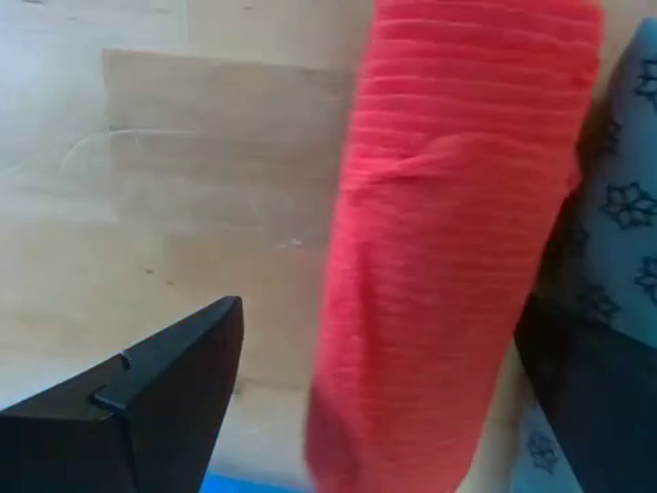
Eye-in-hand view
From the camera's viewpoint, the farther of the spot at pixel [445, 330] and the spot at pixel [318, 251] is the spot at pixel [318, 251].
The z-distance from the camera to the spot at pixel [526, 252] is 3.1 inches.
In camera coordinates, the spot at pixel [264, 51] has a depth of 3.9 inches.
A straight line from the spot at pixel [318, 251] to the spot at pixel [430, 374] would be 1.8 inches long.
